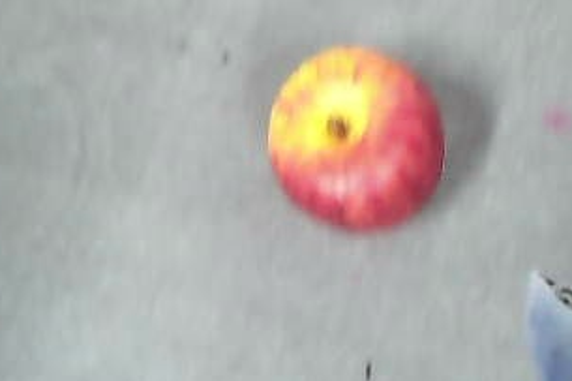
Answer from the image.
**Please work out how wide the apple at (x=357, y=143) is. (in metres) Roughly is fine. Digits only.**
0.07

